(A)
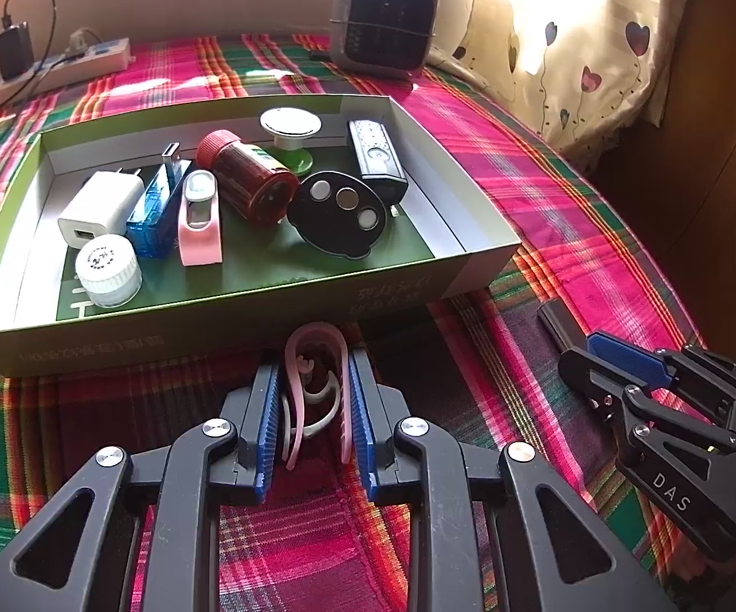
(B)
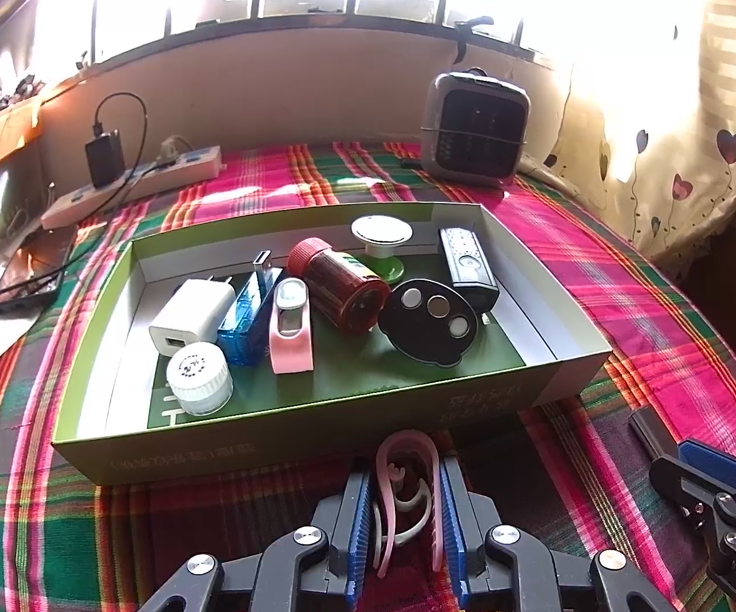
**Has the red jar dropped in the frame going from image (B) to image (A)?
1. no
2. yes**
1

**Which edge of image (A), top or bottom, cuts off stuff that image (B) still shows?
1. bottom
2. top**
2

